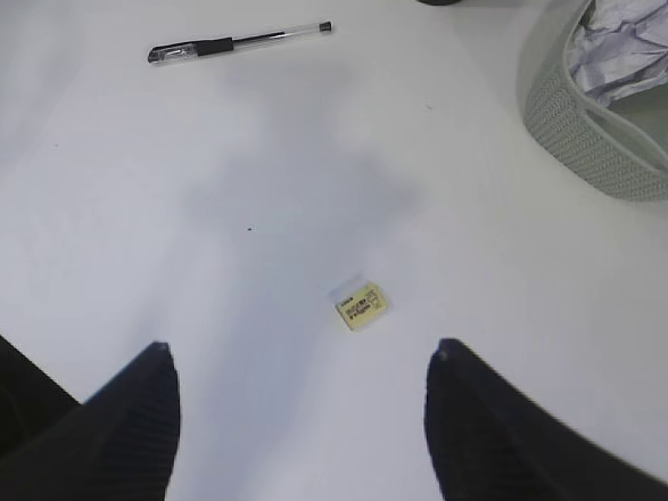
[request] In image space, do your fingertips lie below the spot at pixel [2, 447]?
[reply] No.
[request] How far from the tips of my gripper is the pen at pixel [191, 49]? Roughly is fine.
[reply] 38 cm from the fingertips.
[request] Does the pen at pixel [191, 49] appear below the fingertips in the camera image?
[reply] No.
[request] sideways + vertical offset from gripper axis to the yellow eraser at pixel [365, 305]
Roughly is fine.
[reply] Shift 5 cm right and 14 cm down.
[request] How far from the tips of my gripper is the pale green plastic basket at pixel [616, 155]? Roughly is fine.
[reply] 35 cm from the fingertips.
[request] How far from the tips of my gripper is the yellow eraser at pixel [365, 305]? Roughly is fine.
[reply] 29 cm from the fingertips.
